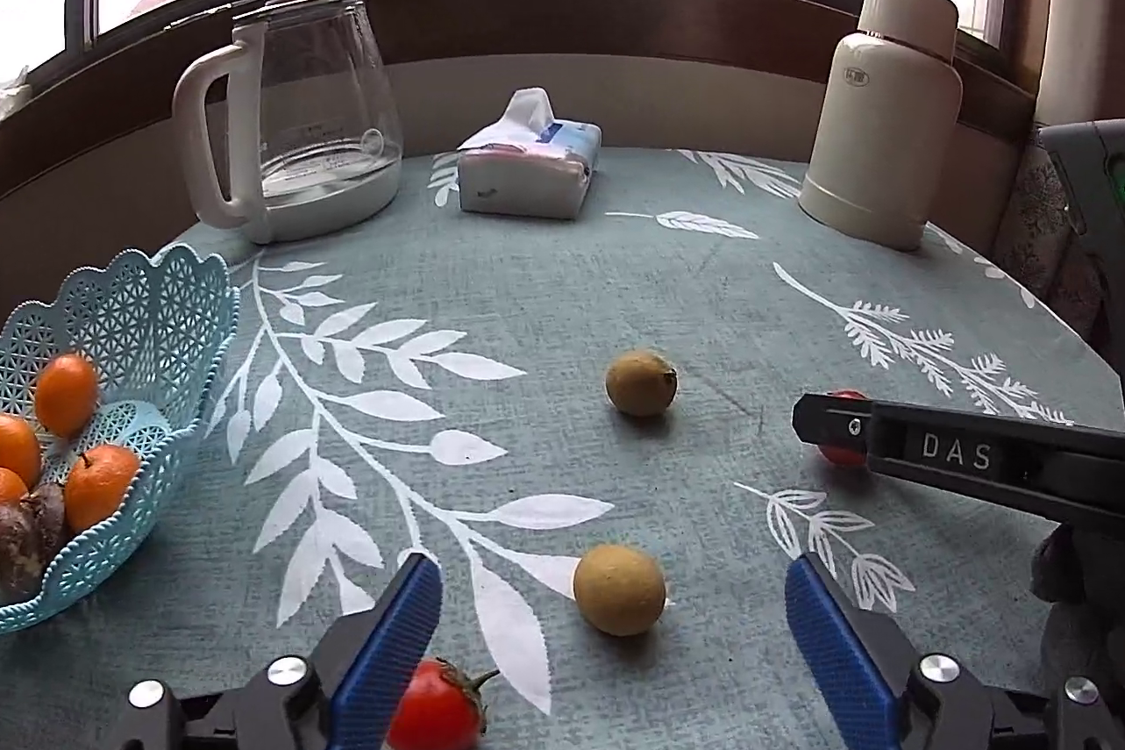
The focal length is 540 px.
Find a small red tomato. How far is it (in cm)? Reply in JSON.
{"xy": [441, 718], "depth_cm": 11.0}
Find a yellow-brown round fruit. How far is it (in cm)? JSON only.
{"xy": [616, 583], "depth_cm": 14.5}
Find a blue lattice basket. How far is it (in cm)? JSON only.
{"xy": [154, 322], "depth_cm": 20.1}
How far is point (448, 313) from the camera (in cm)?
26.7
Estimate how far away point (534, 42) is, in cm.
49.6
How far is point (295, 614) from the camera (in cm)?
14.3
